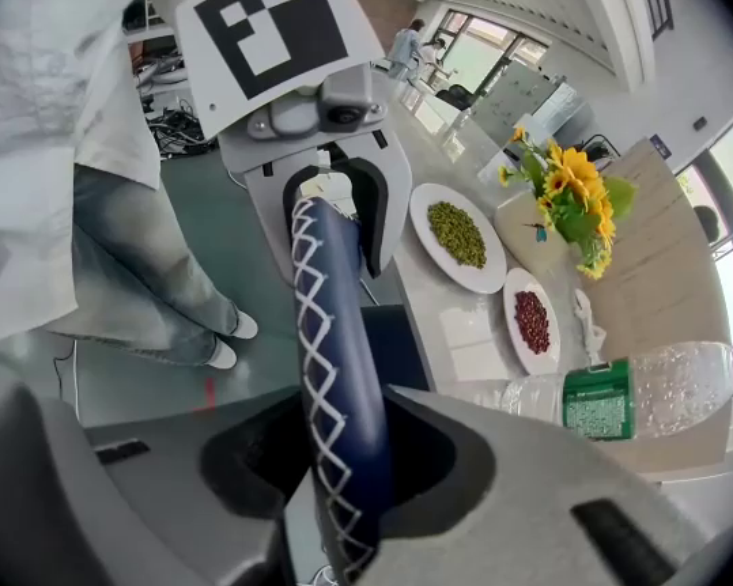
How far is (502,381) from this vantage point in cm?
19.3

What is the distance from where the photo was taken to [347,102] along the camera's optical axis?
0.248ft

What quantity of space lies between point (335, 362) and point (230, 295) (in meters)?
0.944

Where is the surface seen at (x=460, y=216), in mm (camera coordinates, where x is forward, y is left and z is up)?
(241, -120, 95)

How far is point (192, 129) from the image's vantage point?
2.800 ft

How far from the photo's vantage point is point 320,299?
0.257 ft

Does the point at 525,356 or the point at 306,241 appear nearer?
the point at 306,241

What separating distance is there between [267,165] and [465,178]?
1.203 feet

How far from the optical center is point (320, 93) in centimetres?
7.4

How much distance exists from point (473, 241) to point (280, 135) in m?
0.228

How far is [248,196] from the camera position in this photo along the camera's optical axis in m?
0.973

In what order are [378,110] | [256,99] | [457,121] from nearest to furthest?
[256,99] → [378,110] → [457,121]

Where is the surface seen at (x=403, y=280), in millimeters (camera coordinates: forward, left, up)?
(182, -33, 11)

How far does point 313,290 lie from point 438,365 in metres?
0.135

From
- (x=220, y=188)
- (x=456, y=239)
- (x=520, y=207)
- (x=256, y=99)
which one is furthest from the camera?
(x=220, y=188)

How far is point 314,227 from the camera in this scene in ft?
0.297

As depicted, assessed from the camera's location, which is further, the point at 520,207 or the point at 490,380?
the point at 520,207

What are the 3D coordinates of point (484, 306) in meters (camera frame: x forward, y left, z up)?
(0.216, -0.132, -0.016)

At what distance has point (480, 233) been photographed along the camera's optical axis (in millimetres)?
253

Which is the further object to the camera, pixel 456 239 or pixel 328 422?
pixel 456 239

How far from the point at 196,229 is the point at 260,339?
25.94 inches

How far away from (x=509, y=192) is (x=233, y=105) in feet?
1.880

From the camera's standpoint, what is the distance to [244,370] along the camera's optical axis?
0.744 meters
